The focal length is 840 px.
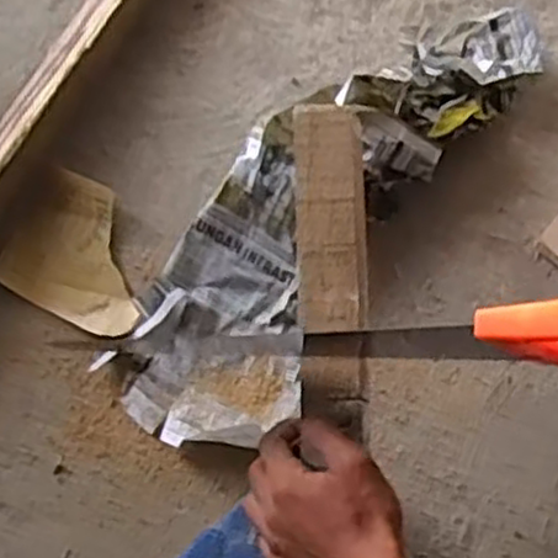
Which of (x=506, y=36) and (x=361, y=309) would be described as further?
(x=506, y=36)

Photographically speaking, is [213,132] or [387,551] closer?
[387,551]

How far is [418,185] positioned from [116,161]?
265 millimetres

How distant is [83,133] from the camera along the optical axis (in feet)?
2.572

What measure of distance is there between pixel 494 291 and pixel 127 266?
1.033ft

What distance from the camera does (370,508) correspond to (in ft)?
1.580

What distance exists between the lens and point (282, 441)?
0.545 m

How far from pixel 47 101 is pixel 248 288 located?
231 millimetres

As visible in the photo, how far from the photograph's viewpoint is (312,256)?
0.571m

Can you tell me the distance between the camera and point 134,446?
2.301 ft

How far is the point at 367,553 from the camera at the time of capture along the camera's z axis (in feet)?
1.540

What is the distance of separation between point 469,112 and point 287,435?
0.328 m

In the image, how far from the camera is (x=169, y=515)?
2.236ft

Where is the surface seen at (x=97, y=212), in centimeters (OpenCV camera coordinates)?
(-15.1, -5.3, 76.4)

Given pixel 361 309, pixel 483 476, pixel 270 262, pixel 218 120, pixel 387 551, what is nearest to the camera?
pixel 387 551

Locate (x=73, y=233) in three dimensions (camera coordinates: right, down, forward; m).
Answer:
(-0.172, -0.035, 0.762)

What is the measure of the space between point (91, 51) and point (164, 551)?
43.8 cm

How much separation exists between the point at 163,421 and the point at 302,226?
0.226 metres

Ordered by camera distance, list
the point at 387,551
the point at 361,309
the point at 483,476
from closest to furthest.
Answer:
the point at 387,551
the point at 361,309
the point at 483,476

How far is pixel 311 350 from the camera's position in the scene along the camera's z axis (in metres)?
0.562

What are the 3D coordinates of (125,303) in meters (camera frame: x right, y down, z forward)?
(-0.128, 0.024, 0.740)

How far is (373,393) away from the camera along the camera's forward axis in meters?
0.690

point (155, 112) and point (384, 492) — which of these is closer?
point (384, 492)
